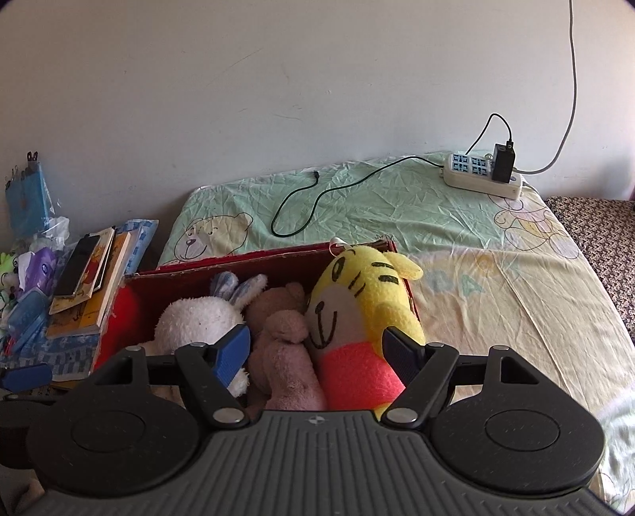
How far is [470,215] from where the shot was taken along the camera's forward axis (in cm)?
47.8

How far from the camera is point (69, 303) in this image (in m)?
0.421

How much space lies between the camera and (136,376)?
6.7cm

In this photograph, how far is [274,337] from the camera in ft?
0.731

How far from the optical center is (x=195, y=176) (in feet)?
2.094

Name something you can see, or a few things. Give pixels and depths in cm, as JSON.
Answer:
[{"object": "power strip", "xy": [482, 175], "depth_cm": 50.3}, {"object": "pink bear", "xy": [286, 349], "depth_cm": 20.7}, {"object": "yellow tiger", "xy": [357, 302], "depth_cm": 20.4}]

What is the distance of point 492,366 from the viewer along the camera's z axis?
7.2 cm

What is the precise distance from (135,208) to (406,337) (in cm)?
78.1

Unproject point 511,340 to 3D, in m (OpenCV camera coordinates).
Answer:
(0.245, 0.106, 0.308)

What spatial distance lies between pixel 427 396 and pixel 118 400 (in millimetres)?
75

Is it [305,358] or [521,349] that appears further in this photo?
[521,349]

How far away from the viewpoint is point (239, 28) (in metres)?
0.417

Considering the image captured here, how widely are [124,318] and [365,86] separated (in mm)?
574

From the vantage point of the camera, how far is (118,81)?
1.443 ft

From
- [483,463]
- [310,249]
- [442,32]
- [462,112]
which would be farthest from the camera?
[462,112]

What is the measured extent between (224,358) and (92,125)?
72.4cm

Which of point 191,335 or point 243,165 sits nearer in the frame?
point 191,335

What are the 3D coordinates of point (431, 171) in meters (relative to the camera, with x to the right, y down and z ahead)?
(0.242, -0.183, 0.580)
